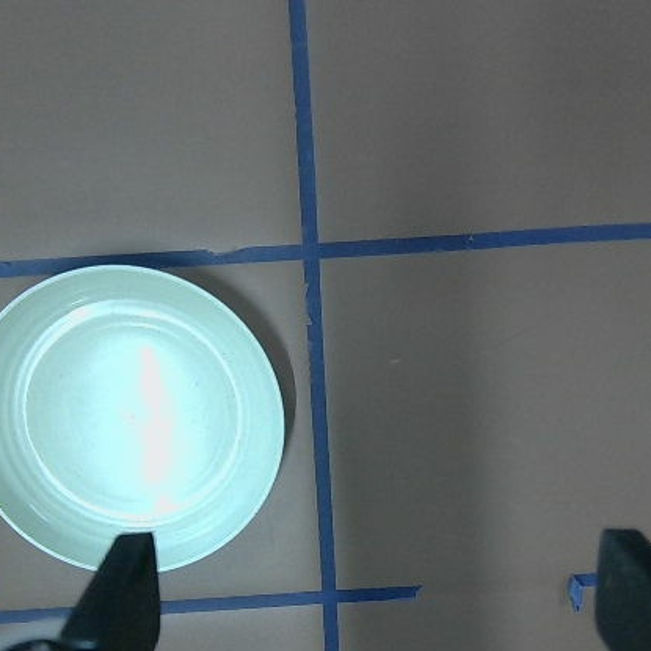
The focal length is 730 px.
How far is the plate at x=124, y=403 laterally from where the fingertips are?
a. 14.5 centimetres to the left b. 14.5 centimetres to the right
a. 14.5 centimetres to the left
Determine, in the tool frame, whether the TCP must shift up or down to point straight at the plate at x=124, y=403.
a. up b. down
b. down
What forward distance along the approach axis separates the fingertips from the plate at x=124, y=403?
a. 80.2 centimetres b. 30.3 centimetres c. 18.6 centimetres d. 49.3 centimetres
b. 30.3 centimetres
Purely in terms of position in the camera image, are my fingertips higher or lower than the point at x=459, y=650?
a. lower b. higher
b. higher
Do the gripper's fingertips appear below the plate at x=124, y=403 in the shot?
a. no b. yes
b. yes
